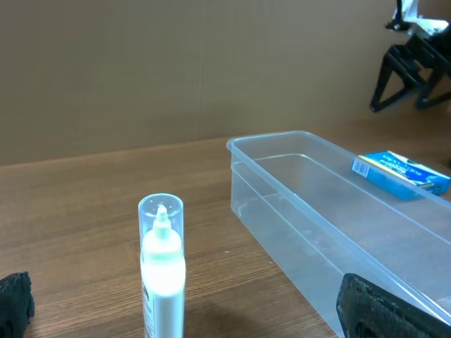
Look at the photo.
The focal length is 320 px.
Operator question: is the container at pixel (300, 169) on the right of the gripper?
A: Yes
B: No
A
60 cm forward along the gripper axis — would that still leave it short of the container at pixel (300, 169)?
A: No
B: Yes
A
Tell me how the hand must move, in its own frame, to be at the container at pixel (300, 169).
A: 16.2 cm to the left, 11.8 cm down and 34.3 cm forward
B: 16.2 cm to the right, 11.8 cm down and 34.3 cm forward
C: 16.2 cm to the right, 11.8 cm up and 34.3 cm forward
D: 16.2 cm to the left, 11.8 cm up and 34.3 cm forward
B
